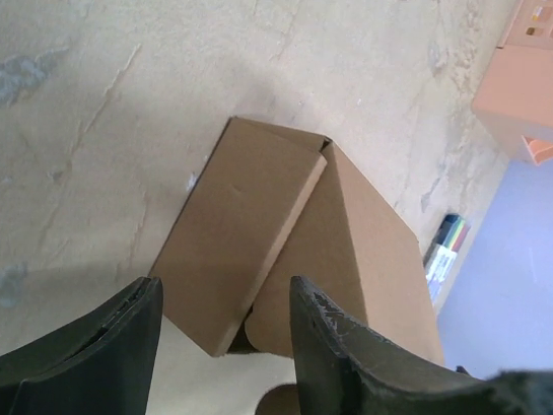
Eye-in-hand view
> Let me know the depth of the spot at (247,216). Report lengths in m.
~0.185 meters.
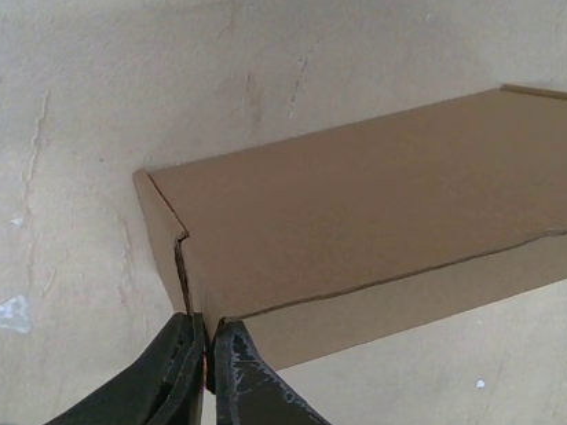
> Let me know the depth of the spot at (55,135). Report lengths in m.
~0.230 meters.
